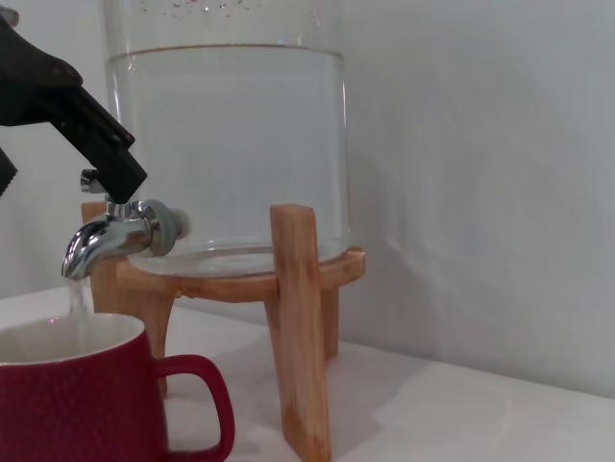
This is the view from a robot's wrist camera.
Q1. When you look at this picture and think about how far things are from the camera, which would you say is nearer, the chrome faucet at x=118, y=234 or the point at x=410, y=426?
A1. The chrome faucet at x=118, y=234.

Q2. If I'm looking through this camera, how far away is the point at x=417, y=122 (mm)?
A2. 460 millimetres.

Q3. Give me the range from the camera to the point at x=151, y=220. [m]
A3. 0.33 metres.

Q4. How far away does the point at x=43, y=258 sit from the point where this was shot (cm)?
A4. 88 centimetres.

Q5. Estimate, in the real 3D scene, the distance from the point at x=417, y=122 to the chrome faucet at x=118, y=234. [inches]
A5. 10 inches.

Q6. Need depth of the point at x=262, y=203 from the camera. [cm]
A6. 34 centimetres.

